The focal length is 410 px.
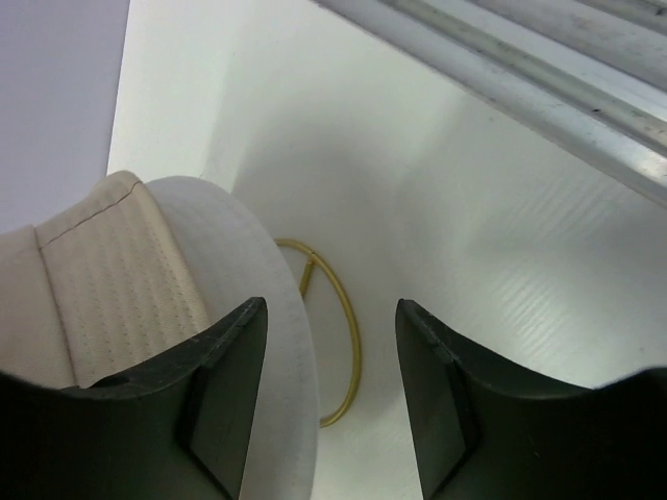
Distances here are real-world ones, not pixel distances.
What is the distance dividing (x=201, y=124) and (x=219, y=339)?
0.33 metres

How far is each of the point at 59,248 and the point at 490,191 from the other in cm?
19.2

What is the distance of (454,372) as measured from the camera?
79 mm

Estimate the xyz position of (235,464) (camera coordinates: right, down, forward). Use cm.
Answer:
(-2.5, 5.6, 10.6)

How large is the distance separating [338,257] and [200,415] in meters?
0.19

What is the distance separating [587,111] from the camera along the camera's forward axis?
16.5 cm

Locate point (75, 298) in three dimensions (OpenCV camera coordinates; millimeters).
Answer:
(-99, 19, 157)

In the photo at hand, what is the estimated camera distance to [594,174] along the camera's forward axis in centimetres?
16.4

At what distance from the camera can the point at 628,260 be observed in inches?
6.23

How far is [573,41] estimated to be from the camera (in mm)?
164

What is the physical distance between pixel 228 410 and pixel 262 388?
7.0cm

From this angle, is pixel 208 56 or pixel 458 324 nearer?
pixel 458 324

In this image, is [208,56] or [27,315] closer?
[27,315]

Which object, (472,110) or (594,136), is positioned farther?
(472,110)

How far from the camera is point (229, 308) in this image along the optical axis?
0.562 feet

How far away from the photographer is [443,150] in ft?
0.69

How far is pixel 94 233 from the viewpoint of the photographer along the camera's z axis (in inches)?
6.76

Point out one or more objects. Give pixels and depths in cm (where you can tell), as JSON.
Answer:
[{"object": "gold wire ring", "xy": [355, 335]}, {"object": "white brim", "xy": [288, 328], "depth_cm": 17.9}]
